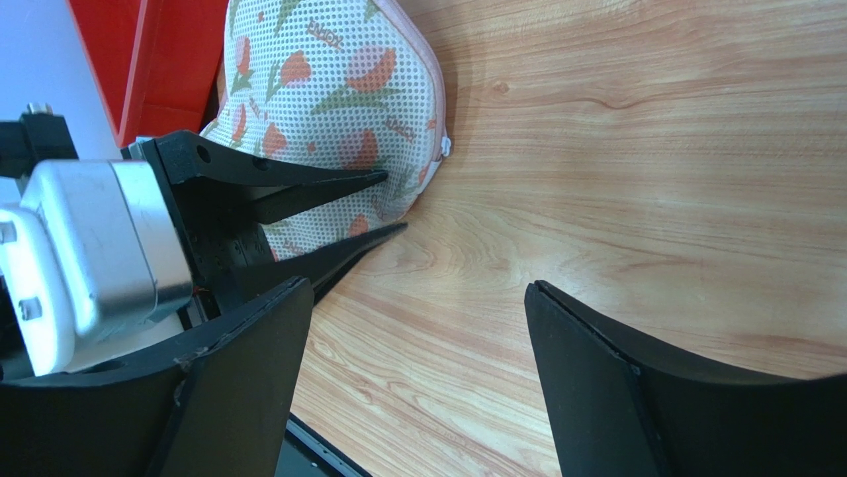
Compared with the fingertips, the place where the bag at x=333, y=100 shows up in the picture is higher.
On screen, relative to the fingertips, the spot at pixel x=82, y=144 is higher.
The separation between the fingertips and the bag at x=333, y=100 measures 5.0 inches.
